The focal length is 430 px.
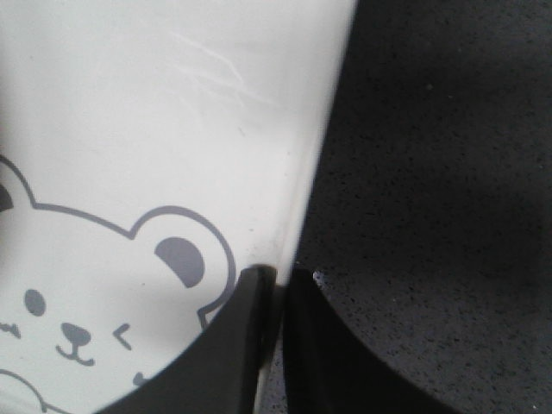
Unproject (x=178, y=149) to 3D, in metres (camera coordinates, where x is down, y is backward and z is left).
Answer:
(-0.012, -0.128, 0.029)

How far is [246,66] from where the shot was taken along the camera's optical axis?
113 millimetres

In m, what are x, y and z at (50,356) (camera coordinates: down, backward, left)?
(0.061, -0.156, 0.082)

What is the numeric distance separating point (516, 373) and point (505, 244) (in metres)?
0.078

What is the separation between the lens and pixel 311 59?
0.367 ft

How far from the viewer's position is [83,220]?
13.9 centimetres

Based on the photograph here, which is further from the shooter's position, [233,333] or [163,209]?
[163,209]

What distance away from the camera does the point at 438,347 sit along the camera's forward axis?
26.7 cm

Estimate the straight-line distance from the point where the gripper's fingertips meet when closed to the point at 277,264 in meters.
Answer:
0.009

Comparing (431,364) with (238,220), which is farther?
(431,364)

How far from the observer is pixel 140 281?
139 millimetres

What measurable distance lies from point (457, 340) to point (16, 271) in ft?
0.799

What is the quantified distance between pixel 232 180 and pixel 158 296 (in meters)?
0.047

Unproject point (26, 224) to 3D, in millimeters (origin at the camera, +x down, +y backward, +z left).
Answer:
(11, -146, 85)

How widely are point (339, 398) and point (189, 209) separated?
81mm

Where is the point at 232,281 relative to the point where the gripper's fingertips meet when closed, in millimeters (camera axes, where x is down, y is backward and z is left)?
(-2, -10, 13)

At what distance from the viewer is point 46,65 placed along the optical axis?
0.131 metres

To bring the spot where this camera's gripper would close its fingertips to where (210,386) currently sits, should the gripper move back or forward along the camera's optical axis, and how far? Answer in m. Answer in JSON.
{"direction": "back", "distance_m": 0.057}

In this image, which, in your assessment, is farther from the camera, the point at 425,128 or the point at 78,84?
the point at 425,128

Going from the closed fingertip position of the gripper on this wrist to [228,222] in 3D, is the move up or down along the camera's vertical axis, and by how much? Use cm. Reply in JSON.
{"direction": "up", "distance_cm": 2.0}

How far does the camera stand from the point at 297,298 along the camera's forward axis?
0.096 m

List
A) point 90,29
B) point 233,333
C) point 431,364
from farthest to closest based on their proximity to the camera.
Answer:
point 431,364 > point 90,29 > point 233,333

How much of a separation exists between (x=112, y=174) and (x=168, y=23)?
0.050 m

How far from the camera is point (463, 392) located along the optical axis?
264 mm

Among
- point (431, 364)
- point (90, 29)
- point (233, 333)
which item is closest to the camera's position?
point (233, 333)

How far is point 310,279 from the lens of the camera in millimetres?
108
